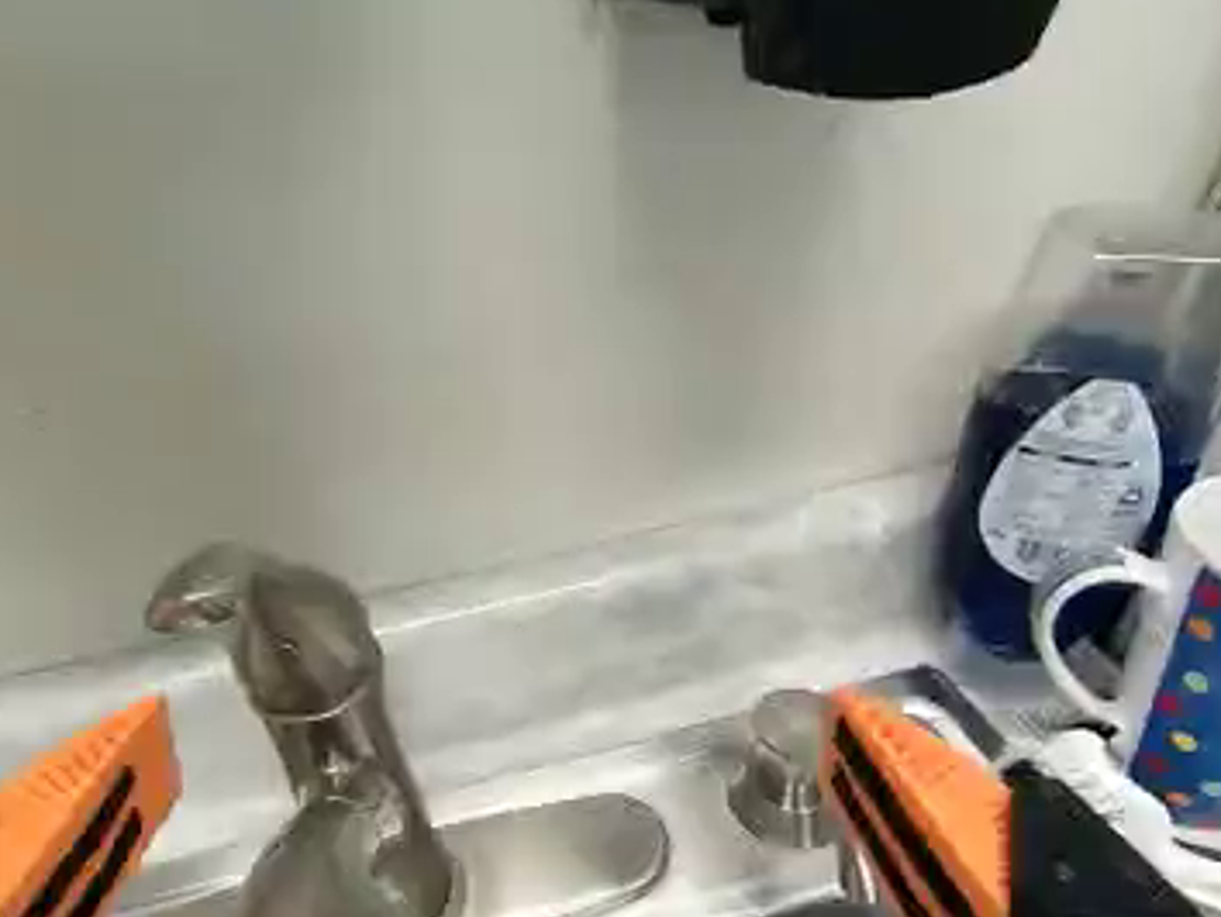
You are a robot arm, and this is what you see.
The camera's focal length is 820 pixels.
1. What is the longest measurement of the blue soap bottle at [1115, 360]?
20.6 cm
